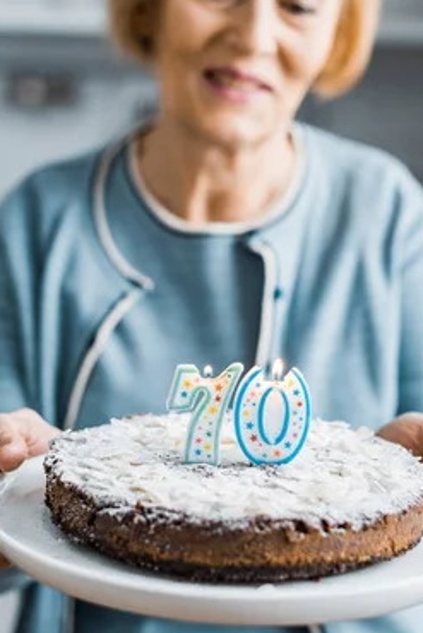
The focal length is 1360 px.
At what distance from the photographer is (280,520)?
966 millimetres

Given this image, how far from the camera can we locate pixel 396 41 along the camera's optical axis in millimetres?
3648

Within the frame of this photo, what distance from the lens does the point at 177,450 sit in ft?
3.59

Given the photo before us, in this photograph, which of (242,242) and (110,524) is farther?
(242,242)

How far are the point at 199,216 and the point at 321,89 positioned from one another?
0.91ft

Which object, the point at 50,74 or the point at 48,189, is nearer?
the point at 48,189

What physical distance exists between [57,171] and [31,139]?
213cm

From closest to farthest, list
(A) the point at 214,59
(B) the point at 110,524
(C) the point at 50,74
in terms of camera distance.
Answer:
1. (B) the point at 110,524
2. (A) the point at 214,59
3. (C) the point at 50,74

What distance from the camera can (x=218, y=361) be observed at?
1.50m

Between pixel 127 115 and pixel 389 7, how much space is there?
78cm

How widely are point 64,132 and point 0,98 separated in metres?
0.19

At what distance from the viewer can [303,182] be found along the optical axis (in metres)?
1.59

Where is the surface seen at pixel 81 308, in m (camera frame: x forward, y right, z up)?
(1.52, -0.15, 0.01)

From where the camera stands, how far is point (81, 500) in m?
1.00

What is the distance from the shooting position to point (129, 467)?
1.05 m

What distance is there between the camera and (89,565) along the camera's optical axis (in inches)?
38.2

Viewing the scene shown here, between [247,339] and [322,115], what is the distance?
2.30 m

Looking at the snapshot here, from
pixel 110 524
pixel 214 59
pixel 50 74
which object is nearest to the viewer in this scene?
pixel 110 524

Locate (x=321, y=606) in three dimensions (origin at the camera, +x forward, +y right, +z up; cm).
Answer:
(90, 7, -19)

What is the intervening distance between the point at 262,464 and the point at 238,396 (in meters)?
0.06

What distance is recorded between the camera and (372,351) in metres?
1.51

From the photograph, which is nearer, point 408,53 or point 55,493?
point 55,493

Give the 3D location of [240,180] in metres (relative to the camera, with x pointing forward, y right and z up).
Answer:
(1.56, 0.03, 0.16)
